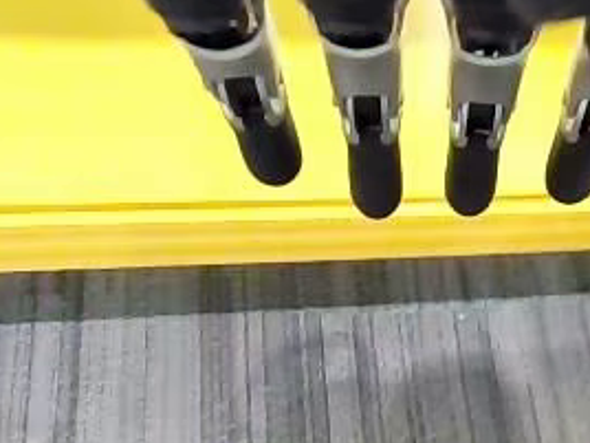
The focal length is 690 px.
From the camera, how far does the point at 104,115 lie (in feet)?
1.711

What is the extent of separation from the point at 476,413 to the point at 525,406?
4.6cm

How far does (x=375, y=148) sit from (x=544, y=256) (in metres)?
0.515

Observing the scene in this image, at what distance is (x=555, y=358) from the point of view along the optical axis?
601mm

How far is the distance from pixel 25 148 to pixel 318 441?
0.307 meters

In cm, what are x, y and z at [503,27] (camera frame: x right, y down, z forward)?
(4.2, -3.9, 14.3)

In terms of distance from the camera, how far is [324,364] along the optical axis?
614 mm

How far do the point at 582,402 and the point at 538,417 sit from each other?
4.5 cm

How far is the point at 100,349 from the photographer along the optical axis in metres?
0.637

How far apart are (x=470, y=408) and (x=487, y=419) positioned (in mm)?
19

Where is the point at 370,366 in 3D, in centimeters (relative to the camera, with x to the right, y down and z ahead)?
(6.7, 13.0, 61.0)

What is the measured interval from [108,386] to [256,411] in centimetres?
12.8

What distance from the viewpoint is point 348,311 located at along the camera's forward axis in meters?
0.640

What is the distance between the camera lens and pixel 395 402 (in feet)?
1.940

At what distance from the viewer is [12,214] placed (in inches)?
19.15

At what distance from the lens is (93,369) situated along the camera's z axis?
24.70 inches

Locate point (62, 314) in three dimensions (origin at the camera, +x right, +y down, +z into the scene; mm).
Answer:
(-204, 87, 659)

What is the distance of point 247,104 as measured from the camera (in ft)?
0.587
